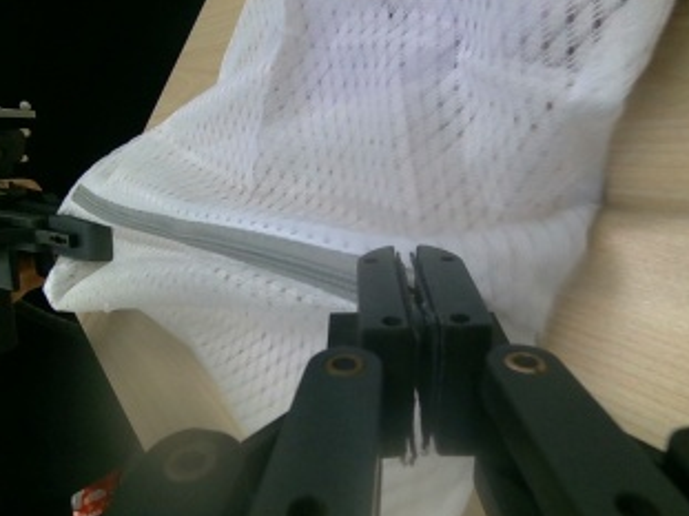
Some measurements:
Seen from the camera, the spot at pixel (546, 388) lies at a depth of 0.061 meters.
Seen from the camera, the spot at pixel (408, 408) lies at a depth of 0.076 meters.
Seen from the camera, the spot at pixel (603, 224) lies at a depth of 0.135 meters.
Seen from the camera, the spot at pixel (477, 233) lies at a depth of 0.145 meters.
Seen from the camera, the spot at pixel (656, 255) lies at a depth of 0.124 meters.
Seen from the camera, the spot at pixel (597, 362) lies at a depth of 0.127 meters.
